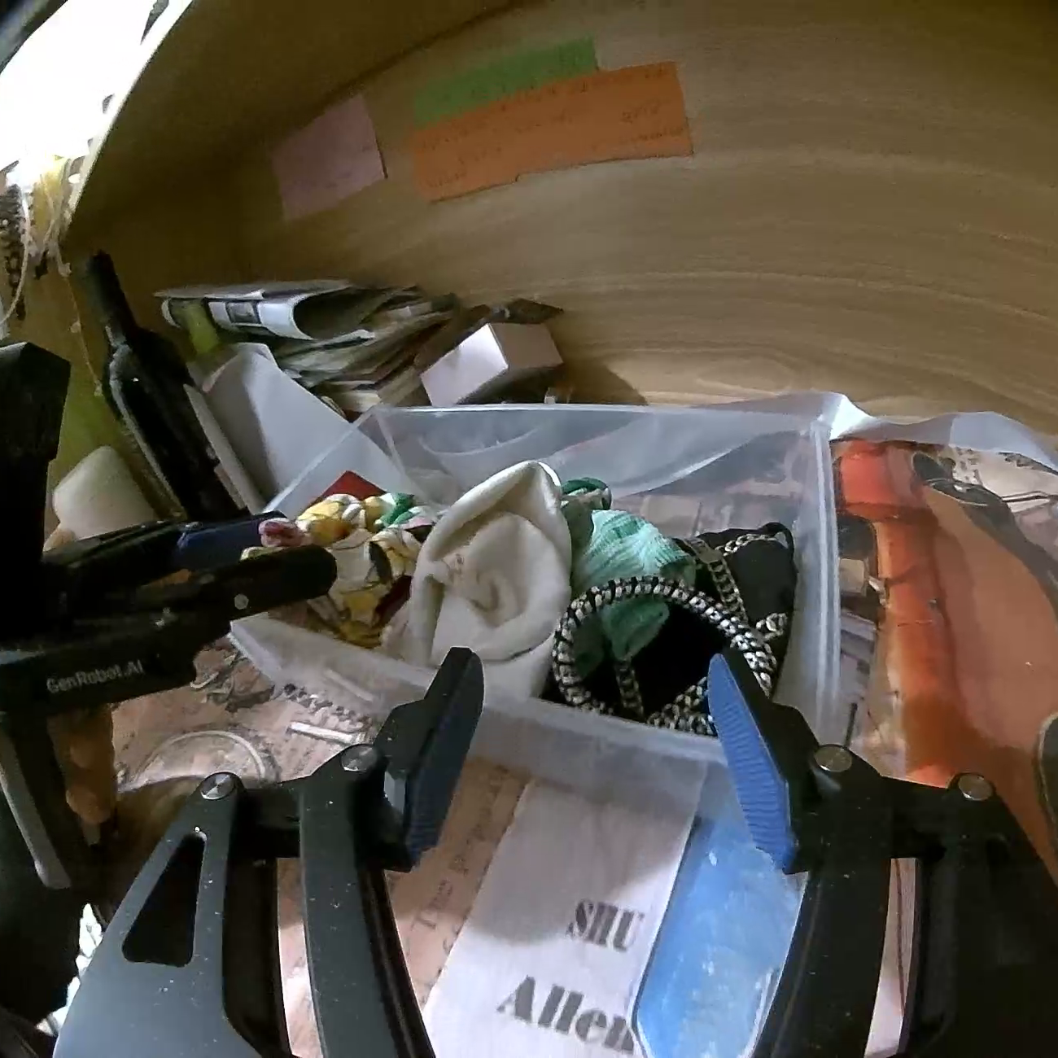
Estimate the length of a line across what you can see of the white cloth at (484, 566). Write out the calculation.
Real span ≈ 4.8 cm
Edges: (422, 547), (569, 592)
Span in pixels = √((569 − 422)² + (592 − 547)²) = 154 px
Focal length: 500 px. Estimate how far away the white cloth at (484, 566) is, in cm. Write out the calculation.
Depth = focal length × real span / span in pixels = 500 × 4.8 / 154 = 15.6 cm
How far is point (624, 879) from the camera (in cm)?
13.9
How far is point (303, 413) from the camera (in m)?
0.296
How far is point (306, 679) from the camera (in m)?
0.203
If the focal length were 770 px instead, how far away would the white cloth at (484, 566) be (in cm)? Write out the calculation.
Depth = focal length × real span / span in pixels = 770 × 4.8 / 154 = 24.0 cm
